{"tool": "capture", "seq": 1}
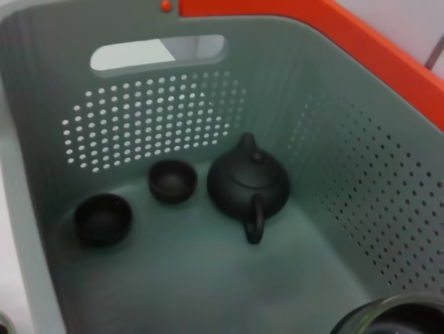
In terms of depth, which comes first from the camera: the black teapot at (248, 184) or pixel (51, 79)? pixel (51, 79)
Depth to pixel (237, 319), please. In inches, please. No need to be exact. 14
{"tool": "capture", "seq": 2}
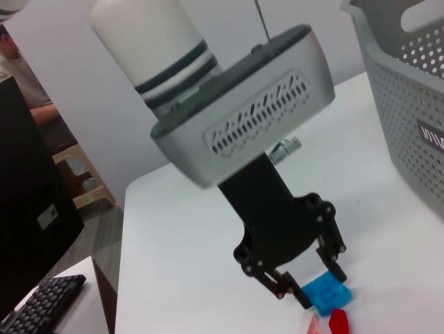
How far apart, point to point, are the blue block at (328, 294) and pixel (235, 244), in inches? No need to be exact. 6
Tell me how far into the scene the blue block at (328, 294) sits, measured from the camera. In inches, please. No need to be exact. 14
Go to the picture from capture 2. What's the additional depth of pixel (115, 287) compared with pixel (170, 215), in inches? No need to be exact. 46
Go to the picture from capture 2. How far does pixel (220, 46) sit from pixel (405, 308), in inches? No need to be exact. 21
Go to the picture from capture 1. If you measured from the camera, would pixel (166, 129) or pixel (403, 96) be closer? pixel (403, 96)
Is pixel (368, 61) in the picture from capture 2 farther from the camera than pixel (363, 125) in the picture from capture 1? yes
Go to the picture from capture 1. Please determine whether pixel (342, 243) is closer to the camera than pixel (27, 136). no
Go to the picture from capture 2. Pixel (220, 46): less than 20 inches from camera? no
